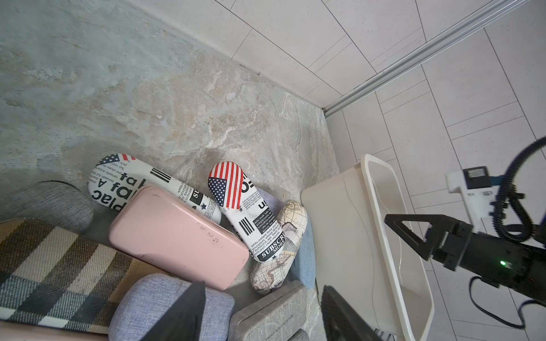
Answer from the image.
If the stone-grey case located at <266, 313> is your reference, is the pink case located at <177, 239> up or down in this image?
up
Which horizontal way, in image terms, does the pink case located at <177, 239> need to be moved to align with the gripper?
right
relative to the pink case located at <177, 239>, is the stone-grey case located at <266, 313> left or right in the picture?
right
